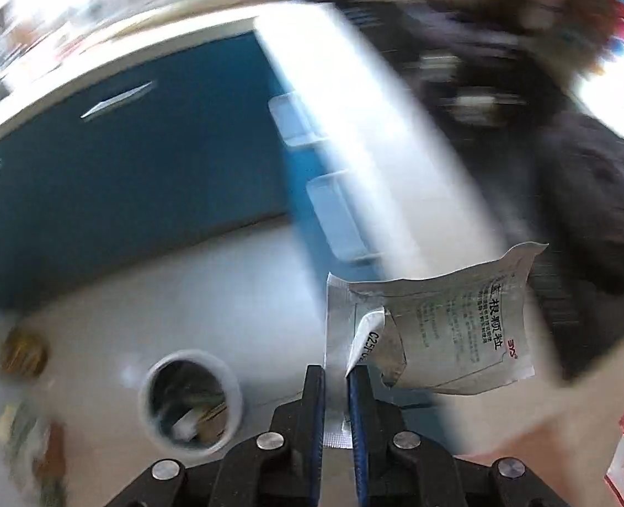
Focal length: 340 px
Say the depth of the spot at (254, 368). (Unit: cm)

Somewhere near 96.5 centimeters.

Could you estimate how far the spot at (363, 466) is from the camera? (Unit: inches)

Maybe 2.7 inches.

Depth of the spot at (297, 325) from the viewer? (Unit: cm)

Depth: 102.5 centimeters.

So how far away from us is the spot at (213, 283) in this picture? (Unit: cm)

108.8 centimeters, roughly.

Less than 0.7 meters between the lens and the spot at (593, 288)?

yes

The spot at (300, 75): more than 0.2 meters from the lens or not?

yes

